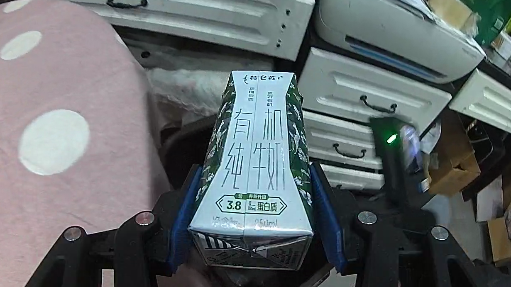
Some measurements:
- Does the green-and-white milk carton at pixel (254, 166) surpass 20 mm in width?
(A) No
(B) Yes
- (B) Yes
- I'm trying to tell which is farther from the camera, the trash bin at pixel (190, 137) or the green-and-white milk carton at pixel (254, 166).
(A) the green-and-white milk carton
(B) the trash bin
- (B) the trash bin
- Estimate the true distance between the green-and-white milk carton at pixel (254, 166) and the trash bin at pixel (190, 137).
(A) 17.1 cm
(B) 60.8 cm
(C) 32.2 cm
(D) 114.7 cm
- (C) 32.2 cm
